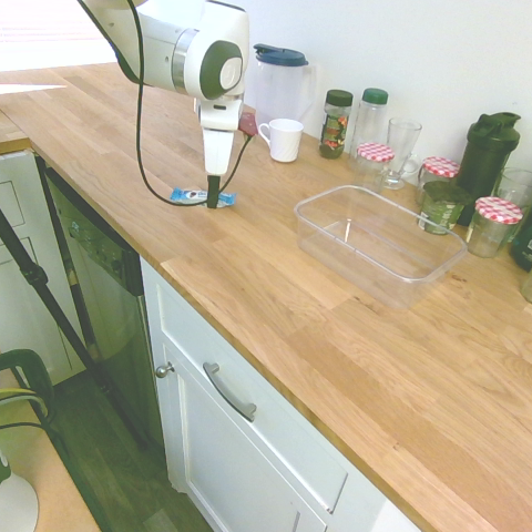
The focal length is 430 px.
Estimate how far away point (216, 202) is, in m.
0.845
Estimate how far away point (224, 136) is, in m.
0.724
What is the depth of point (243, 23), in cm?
67.4
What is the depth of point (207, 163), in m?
0.738
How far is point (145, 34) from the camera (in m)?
0.620
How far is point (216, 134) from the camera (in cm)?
72.2
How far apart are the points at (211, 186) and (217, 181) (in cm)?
1.8
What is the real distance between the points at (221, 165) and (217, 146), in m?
0.033
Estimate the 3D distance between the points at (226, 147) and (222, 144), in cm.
0.9
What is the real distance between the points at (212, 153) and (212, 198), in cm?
12.5
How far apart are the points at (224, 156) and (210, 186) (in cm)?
9.5
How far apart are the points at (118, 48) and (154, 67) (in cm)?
5.4
